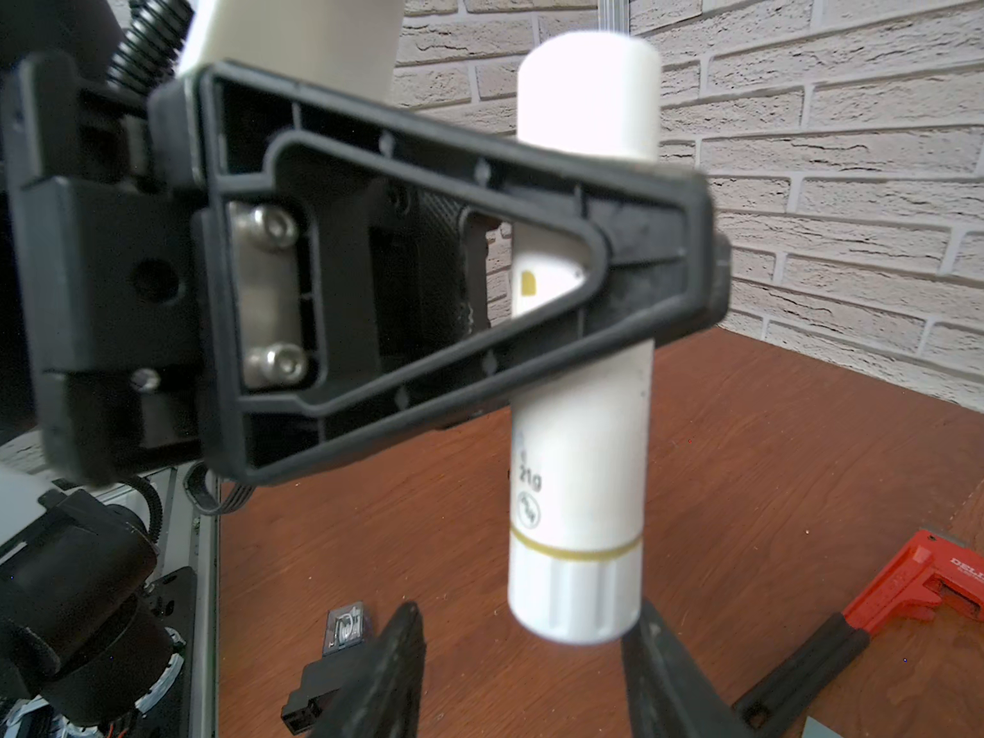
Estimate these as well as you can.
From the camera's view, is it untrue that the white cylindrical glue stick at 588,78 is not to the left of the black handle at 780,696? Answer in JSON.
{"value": "yes"}
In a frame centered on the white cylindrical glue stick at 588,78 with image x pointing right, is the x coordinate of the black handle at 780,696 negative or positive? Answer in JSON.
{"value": "positive"}
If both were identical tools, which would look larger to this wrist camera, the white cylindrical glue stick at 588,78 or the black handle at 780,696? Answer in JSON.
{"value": "the white cylindrical glue stick"}
